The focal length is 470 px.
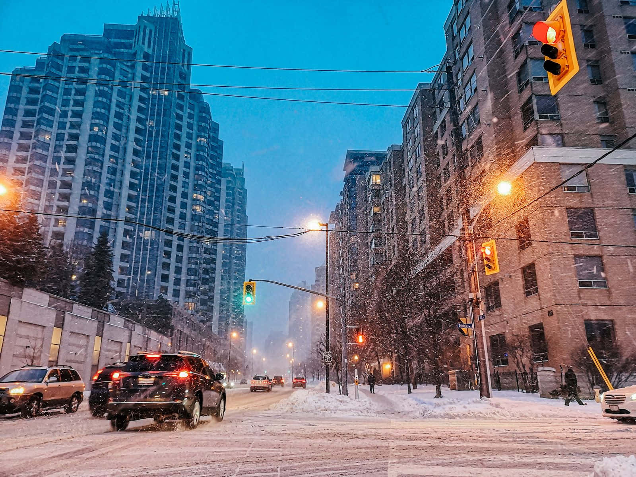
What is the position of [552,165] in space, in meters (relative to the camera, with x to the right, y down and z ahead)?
(15.97, -4.97, 31.78)

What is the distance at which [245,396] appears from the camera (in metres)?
33.2

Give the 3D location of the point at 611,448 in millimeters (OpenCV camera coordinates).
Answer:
(5039, 3618, 8016)

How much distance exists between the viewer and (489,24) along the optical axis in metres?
40.6

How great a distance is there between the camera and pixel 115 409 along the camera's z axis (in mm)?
9766

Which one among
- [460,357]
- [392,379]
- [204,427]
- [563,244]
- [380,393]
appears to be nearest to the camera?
[204,427]

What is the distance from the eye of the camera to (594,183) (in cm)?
3161

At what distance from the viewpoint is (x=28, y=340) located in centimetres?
3006

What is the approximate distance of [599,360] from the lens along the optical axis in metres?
27.8

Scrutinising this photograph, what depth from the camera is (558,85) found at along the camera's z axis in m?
7.88

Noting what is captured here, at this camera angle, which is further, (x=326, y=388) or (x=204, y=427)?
(x=326, y=388)

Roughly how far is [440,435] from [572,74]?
751 cm

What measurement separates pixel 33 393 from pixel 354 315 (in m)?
36.1

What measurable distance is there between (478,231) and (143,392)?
95.8 ft

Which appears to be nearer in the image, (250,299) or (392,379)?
(250,299)

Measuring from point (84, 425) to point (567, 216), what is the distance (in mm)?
30016

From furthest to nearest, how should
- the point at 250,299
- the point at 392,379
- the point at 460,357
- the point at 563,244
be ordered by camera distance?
the point at 392,379 > the point at 460,357 > the point at 563,244 > the point at 250,299

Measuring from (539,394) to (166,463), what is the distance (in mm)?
26082

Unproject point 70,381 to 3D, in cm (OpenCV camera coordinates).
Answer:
(-913, 530, 1723)

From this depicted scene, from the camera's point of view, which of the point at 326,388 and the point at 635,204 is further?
the point at 326,388

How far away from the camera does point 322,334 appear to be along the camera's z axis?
2936 inches

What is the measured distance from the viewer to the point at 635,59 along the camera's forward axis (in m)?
34.2

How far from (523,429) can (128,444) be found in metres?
9.17
